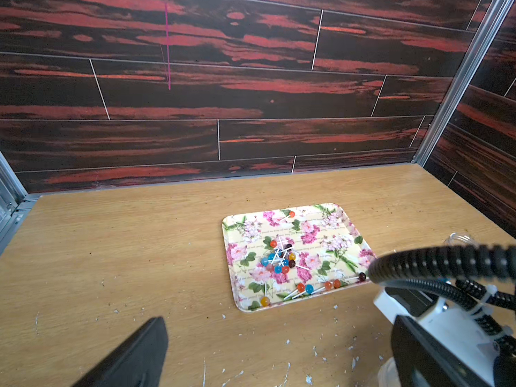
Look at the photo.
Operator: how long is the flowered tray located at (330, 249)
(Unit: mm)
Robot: 294 millimeters
